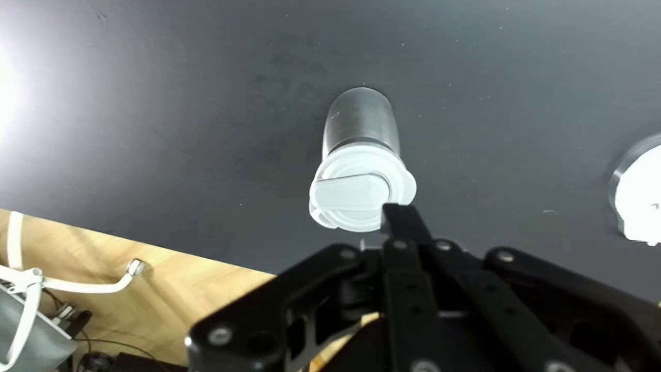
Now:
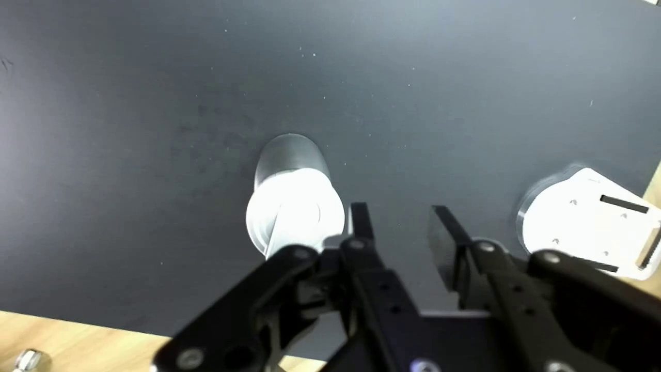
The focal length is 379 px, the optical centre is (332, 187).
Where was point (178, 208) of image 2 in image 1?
[255, 155]
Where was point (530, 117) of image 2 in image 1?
[646, 65]
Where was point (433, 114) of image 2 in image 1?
[525, 62]
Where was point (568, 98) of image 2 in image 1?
out of view
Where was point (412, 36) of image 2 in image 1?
out of view
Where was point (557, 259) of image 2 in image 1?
on the gripper
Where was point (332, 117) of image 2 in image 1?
[410, 65]
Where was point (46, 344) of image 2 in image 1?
[148, 255]
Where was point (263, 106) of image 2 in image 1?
[337, 55]
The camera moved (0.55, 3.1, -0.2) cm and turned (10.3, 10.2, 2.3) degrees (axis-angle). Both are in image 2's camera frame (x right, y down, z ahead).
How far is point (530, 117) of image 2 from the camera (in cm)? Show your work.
Same point in image 1: (646, 65)
Lens distortion: small
With the camera's turn undone = (646, 65) rotated by (-10.3, -10.2, -2.3) degrees = (534, 137)
Shift in y = 137 - 117 = 20 px
Pixels from centre = 137 - 187 = -50 px
Depth = (focal length * move down - pixels from centre * move ahead) / shift = (379 * 3.1 - (-50) * (-0.2)) / 20 = (1174.9 - 10) / 20 = 1164.9 / 20 = 58.2 cm
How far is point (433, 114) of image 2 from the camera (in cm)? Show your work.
Same point in image 1: (525, 62)
Lens distortion: small
With the camera's turn undone = (525, 62) rotated by (-10.3, -10.2, -2.3) degrees = (437, 134)
Shift in y = 134 - 114 = 20 px
Pixels from centre = 134 - 187 = -53 px
Depth = (focal length * move down - pixels from centre * move ahead) / shift = (379 * 3.1 - (-53) * (-0.2)) / 20 = (1174.9 - 10.6) / 20 = 1164.3 / 20 = 58.2 cm
